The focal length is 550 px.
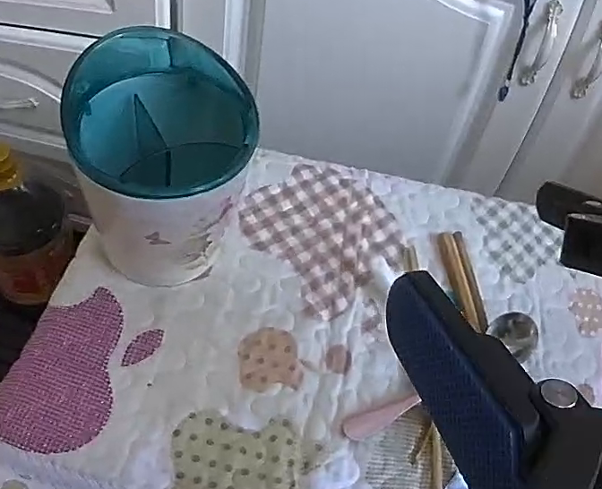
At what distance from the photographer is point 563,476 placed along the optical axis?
0.219ft

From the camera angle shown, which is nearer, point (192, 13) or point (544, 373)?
point (544, 373)

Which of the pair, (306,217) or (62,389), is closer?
(62,389)

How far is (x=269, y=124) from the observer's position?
26.55 inches

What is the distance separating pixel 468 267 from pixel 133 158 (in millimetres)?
274

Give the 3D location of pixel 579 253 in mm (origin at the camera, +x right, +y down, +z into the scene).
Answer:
(110, 9, 198)

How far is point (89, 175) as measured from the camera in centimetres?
28.8

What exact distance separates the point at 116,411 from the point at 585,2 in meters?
0.568

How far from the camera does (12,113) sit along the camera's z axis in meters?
0.658

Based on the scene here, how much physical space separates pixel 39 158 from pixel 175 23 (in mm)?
311

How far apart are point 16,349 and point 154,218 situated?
2.130ft

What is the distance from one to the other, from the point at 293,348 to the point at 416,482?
12.7 centimetres

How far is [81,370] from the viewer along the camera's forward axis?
13.26 inches

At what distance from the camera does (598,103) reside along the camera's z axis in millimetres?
588

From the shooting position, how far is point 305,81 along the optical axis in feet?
2.020

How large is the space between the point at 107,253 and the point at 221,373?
0.411ft

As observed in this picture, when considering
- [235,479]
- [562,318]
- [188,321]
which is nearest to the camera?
[235,479]

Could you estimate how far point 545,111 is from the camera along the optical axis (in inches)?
23.98

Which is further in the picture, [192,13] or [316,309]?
[192,13]

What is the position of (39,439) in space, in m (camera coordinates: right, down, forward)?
(-0.151, 0.128, 0.302)

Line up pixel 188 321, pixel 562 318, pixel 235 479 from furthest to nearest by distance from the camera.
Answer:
pixel 562 318 → pixel 188 321 → pixel 235 479

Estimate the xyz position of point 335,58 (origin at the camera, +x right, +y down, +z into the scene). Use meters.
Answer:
(0.043, -0.201, 0.586)

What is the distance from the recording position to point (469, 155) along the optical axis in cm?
67.7
